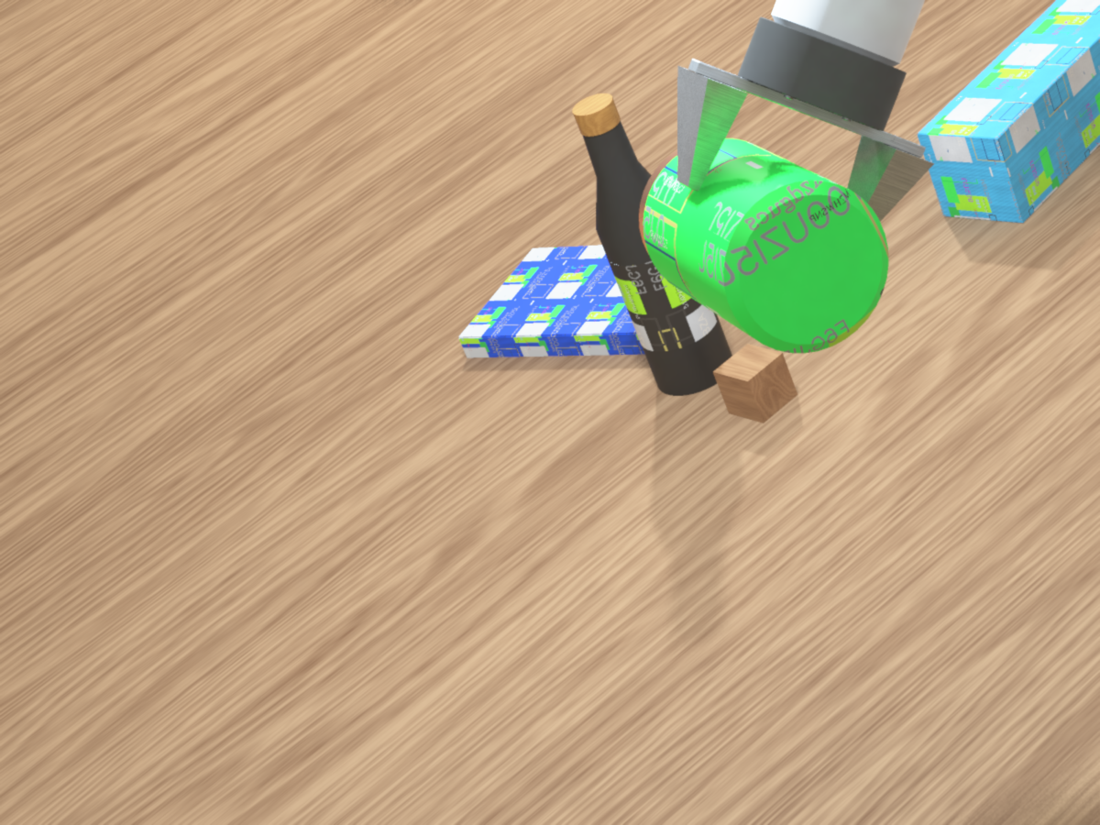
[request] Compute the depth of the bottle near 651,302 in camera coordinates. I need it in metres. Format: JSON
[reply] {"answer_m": 2.05}
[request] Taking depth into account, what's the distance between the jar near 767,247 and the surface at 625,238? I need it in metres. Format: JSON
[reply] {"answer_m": 0.65}
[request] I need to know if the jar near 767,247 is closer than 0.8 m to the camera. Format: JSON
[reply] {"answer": false}
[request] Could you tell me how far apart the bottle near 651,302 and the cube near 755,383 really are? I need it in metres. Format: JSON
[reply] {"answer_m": 0.10}
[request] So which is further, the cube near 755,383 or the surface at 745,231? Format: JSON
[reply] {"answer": "cube near 755,383"}
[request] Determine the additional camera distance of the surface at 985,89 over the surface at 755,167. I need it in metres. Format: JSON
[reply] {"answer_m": 0.74}
